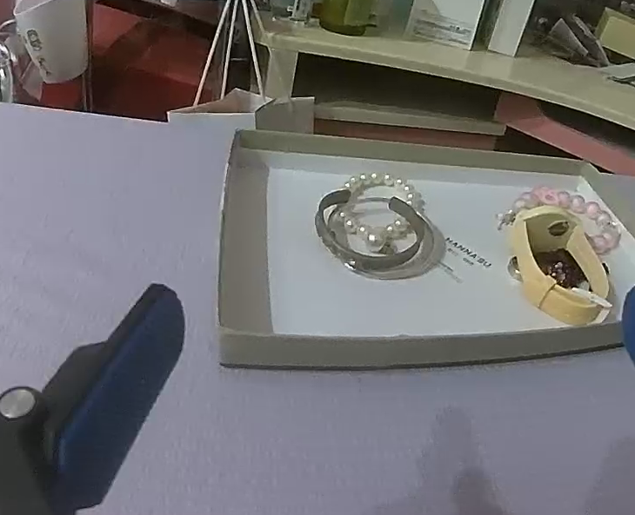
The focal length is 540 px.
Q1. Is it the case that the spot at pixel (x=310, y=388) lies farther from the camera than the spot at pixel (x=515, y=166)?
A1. No

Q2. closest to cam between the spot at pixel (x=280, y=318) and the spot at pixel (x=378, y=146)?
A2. The spot at pixel (x=280, y=318).

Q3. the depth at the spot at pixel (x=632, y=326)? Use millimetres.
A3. Depth: 100 mm.

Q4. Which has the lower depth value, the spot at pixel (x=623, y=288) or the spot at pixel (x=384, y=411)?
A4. The spot at pixel (x=384, y=411), I think.

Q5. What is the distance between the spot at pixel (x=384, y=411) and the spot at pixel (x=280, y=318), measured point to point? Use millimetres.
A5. Straight line: 74 mm.

